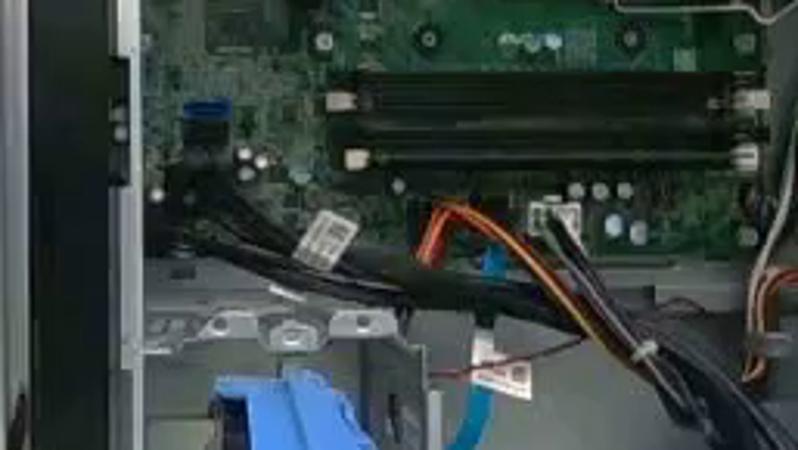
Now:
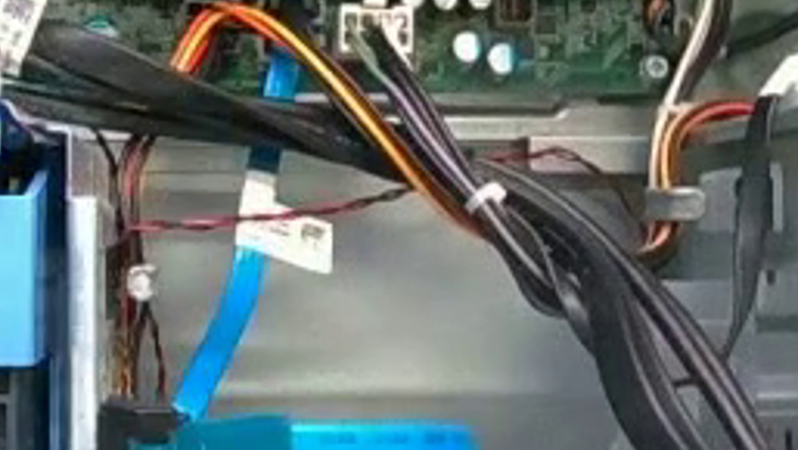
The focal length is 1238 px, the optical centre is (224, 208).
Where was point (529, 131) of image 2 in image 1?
[654, 281]
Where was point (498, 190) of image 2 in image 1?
[653, 345]
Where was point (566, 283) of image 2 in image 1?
[701, 410]
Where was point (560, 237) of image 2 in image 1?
[697, 379]
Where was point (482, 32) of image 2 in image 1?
[625, 214]
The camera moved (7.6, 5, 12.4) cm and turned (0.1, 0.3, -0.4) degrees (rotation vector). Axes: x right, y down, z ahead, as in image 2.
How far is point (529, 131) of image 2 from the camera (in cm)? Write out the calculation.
In image 1: (654, 281)
Lens distortion: small
Corrected for the turn = (654, 281) rotated by (-0.1, -0.3, 0.4) degrees = (646, 286)
Disparity in y = 286 − 131 = 155 px
Pixels from centre = 286 − 208 = 78 px
Depth = (focal length × move down − pixels from centre × move ahead) ÷ disparity = (1238 × 5 − 78 × 12.4) ÷ 155 = (6190 − 967.2) ÷ 155 = 5222.8 ÷ 155 = 33.7 cm
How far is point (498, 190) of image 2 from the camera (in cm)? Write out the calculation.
In image 1: (653, 345)
Lens distortion: small
Corrected for the turn = (653, 345) rotated by (-0.1, -0.3, 0.4) degrees = (645, 350)
Disparity in y = 350 − 190 = 160 px
Pixels from centre = 350 − 208 = 142 px
Depth = (focal length × move down − pixels from centre × move ahead) ÷ disparity = (1238 × 5 − 142 × 12.4) ÷ 160 = (6190 − 1760.8) ÷ 160 = 4429.2 ÷ 160 = 27.7 cm
